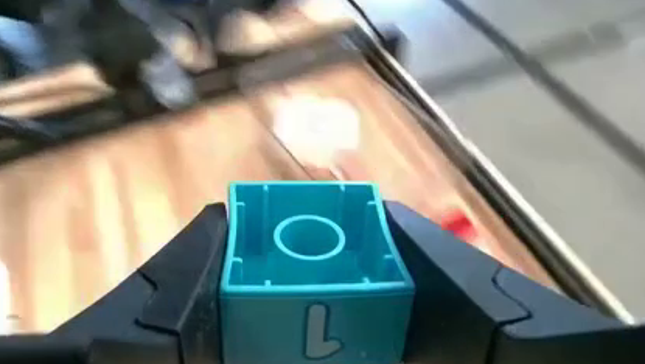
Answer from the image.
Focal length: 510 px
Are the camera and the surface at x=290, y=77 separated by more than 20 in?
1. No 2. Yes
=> 2
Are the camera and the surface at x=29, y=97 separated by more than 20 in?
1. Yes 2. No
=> 1
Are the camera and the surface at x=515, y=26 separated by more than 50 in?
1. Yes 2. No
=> 1
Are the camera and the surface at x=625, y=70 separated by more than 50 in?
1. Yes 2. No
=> 1
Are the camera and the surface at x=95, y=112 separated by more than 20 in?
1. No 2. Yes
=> 2
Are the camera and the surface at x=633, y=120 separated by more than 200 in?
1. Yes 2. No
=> 2
